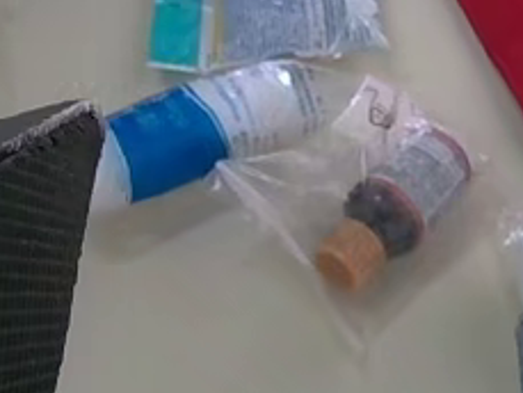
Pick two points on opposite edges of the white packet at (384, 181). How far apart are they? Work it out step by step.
Real size ≈ 7.5 cm
Endpoints: (292, 257), (448, 130)
Size in pixels = sqrt((448 - 292)^2 + (257 - 130)^2) = 201 px
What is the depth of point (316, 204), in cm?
31.8
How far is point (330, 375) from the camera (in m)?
0.271
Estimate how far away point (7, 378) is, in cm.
7.4
